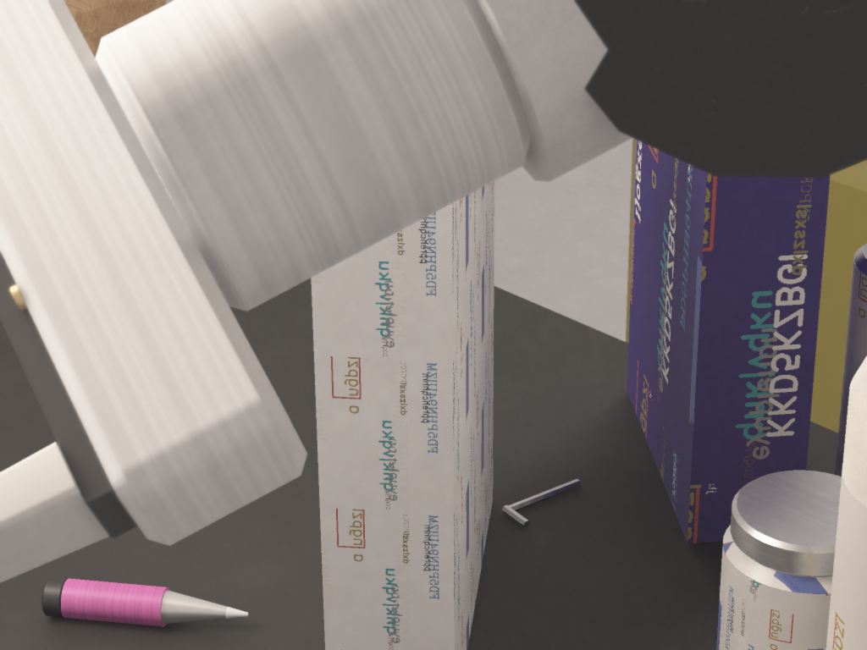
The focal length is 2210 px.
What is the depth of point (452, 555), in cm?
91.6
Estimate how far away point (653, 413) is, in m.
1.149
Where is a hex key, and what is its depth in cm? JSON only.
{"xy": [536, 499], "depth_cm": 111.7}
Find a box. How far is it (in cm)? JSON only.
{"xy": [722, 328], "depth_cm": 102.9}
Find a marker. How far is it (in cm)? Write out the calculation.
Pixel: (127, 603)
Edges: (41, 595), (247, 614)
Apparent size = √((247 − 41)² + (614 − 595)²) = 207 px
Real size ≈ 9.6 cm
Distance = focal length × real size / apparent size = 2210 × 9.6 / 207 = 102.5 cm
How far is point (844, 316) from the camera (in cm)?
212.2
